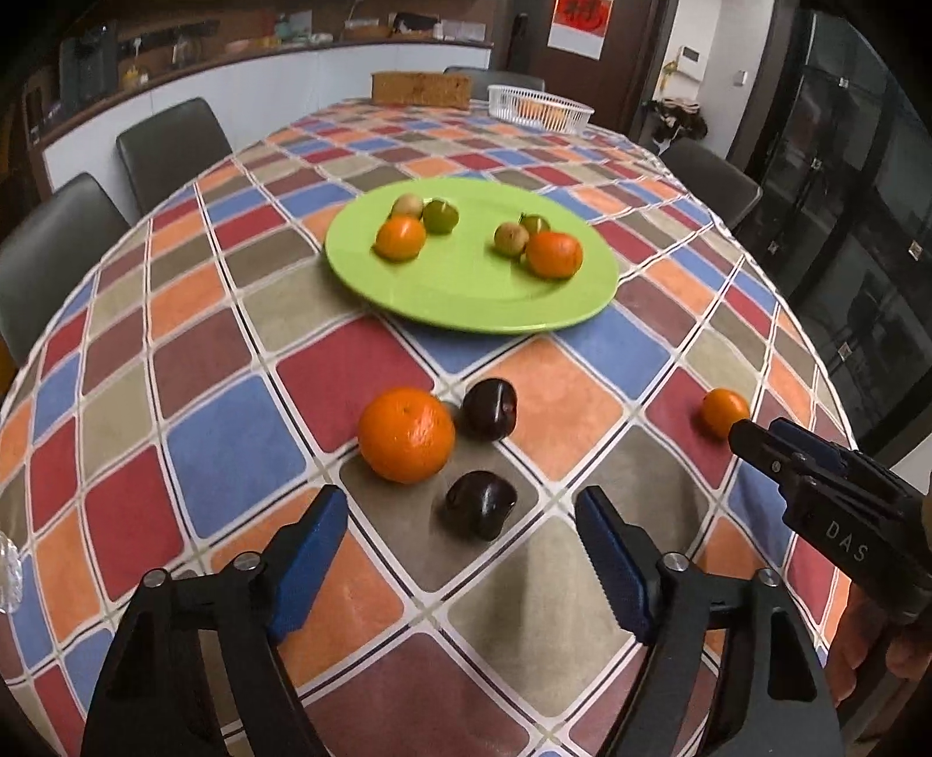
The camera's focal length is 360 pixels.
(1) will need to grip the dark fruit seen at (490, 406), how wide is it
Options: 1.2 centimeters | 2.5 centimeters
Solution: 2.5 centimeters
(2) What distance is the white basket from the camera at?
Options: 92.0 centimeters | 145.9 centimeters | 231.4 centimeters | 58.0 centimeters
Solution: 58.0 centimeters
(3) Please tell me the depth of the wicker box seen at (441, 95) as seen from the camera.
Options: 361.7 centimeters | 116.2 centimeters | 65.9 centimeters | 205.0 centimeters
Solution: 65.9 centimeters
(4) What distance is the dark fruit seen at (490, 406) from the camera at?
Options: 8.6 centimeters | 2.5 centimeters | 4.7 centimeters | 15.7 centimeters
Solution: 15.7 centimeters
